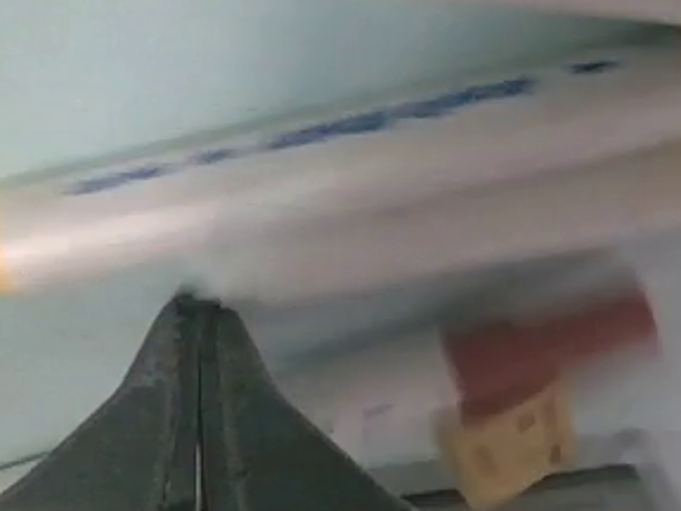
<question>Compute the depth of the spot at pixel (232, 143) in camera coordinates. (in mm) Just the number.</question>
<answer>120</answer>
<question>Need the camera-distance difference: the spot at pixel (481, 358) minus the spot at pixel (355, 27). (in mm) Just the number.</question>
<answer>56</answer>
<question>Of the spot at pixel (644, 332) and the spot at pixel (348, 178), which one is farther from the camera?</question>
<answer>spot at pixel (644, 332)</answer>
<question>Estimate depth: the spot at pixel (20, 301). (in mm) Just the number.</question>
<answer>137</answer>
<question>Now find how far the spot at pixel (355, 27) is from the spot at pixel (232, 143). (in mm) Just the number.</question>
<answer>20</answer>
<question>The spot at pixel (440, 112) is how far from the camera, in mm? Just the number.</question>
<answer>119</answer>
